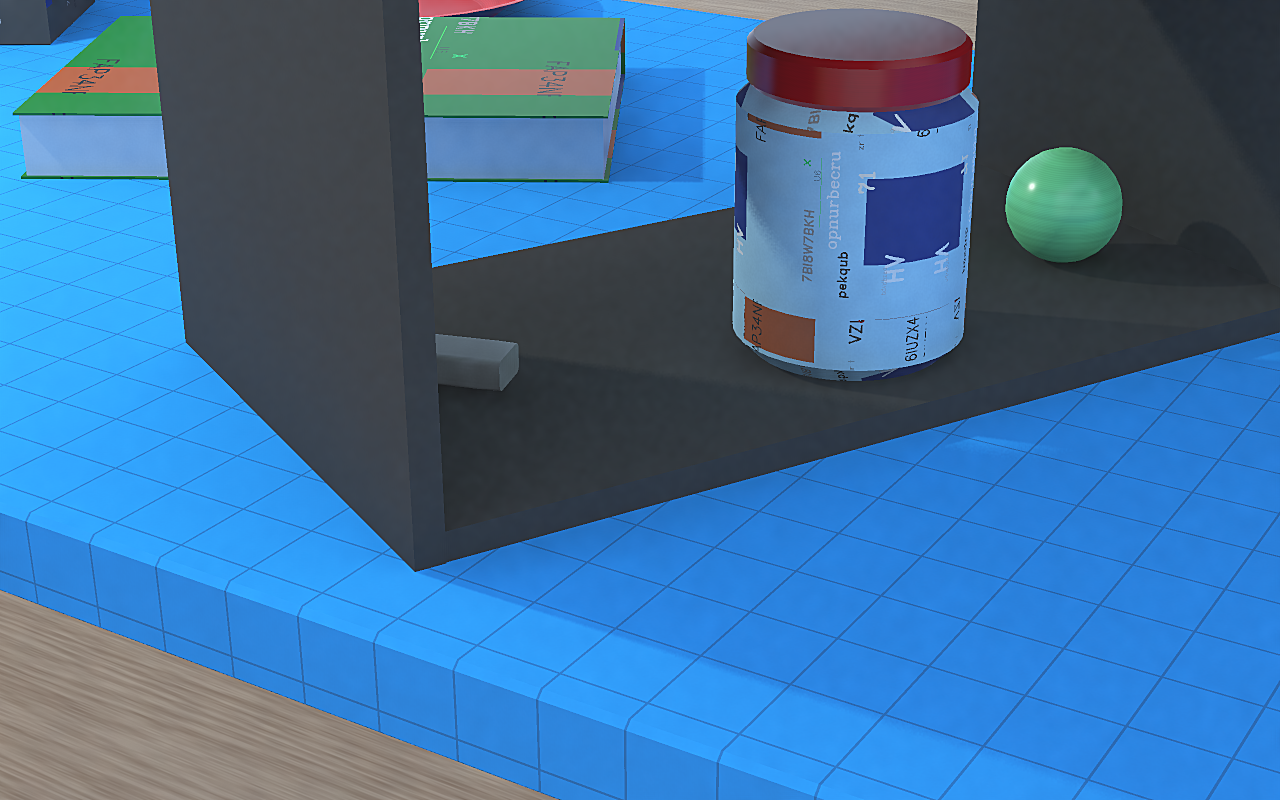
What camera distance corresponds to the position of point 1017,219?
0.695 m

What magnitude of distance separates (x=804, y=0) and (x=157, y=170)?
4.310 meters

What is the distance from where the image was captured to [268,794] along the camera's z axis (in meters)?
1.975

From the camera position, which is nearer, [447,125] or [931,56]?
[931,56]

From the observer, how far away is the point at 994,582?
521mm

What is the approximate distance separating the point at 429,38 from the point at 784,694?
524mm

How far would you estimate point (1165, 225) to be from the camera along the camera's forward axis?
0.726m

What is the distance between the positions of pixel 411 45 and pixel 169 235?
0.318m

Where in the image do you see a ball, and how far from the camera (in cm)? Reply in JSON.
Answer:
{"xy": [1064, 205], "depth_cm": 68.3}

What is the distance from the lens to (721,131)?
2.901 ft

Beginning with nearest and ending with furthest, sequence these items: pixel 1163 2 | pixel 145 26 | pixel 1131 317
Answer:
1. pixel 1131 317
2. pixel 1163 2
3. pixel 145 26

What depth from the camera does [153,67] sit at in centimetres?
87.9

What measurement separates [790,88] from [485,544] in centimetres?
16.0

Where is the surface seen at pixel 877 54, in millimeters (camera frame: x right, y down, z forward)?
(68, -99, 580)

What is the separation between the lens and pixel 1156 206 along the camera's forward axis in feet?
2.389

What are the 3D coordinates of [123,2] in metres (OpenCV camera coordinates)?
(-0.284, -0.218, 1.110)

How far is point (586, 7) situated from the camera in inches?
43.11
